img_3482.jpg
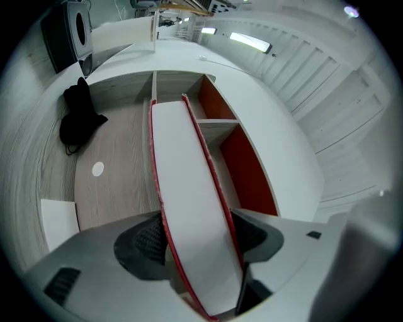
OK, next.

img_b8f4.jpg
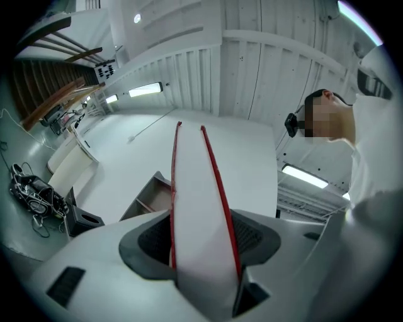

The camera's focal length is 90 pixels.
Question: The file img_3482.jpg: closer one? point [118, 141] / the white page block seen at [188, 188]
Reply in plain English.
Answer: The white page block seen at [188, 188] is closer.

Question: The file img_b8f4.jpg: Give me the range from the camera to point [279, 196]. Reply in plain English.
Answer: The depth is 228.5cm.

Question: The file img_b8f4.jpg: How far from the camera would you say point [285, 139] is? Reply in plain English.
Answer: Maybe 140.8cm.

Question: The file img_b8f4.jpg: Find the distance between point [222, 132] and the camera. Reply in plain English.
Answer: The camera is 128.9cm from point [222, 132].

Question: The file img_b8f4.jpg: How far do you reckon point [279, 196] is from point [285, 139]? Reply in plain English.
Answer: Somewhere around 185.5cm.

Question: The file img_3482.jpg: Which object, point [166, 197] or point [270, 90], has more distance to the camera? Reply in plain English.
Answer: That's point [270, 90].

